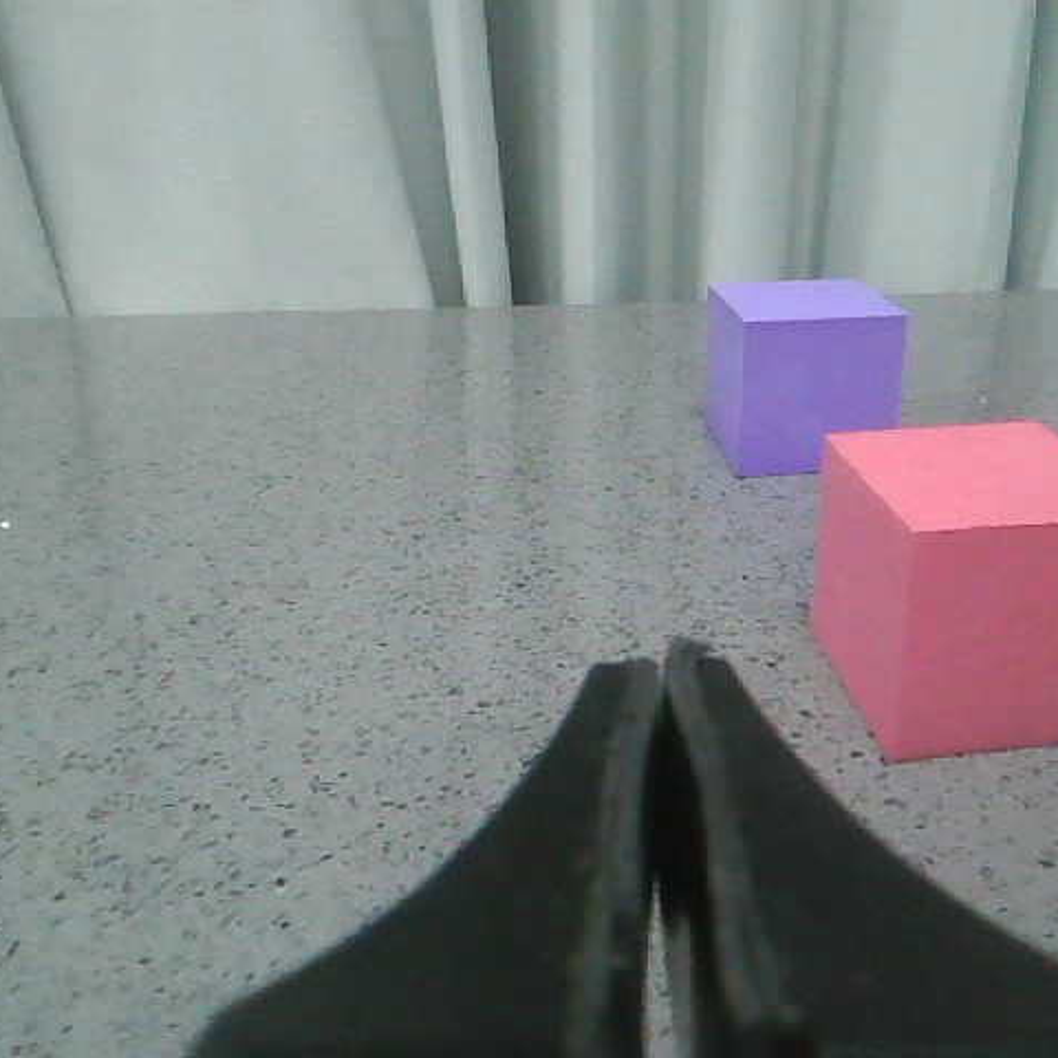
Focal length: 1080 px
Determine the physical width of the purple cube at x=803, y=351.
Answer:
7.6 centimetres
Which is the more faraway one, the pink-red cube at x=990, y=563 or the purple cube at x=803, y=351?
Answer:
the purple cube
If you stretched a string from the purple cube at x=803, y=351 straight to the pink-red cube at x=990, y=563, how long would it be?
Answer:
16.7 centimetres
